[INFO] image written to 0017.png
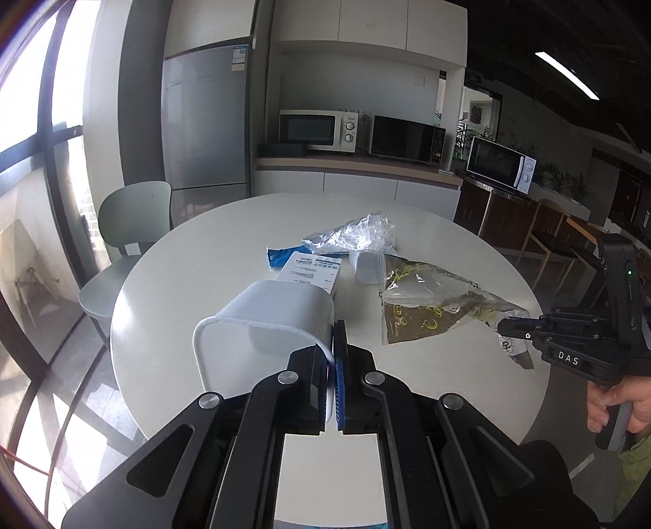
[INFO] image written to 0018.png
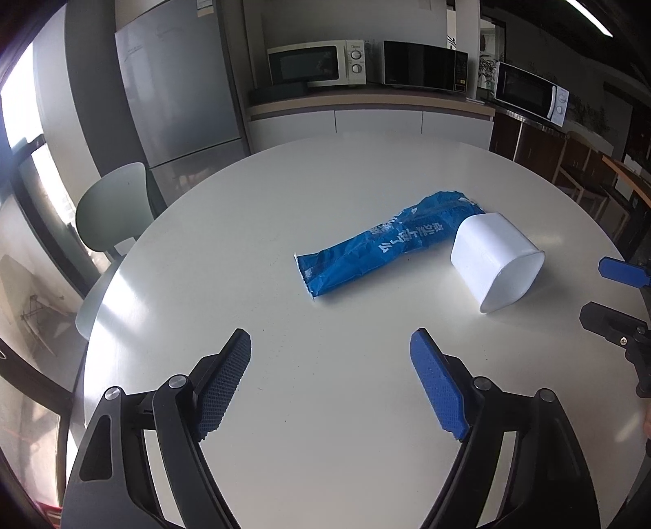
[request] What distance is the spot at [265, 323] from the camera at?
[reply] 19 cm
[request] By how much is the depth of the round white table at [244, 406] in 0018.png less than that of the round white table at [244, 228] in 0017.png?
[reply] 37 cm
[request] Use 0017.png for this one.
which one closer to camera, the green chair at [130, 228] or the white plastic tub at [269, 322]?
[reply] The white plastic tub
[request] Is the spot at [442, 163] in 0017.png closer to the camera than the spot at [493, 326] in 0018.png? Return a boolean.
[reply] False
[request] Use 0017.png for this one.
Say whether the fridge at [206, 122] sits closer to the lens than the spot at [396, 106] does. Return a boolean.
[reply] True
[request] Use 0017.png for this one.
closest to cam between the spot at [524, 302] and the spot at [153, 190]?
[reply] The spot at [524, 302]
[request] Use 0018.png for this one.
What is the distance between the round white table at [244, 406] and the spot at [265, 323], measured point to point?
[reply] 7 cm
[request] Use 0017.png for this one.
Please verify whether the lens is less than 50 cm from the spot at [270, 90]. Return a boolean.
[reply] False
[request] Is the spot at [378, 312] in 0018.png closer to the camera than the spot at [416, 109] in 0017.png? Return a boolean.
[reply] True
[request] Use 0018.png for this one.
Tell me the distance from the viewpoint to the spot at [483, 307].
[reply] 16 cm
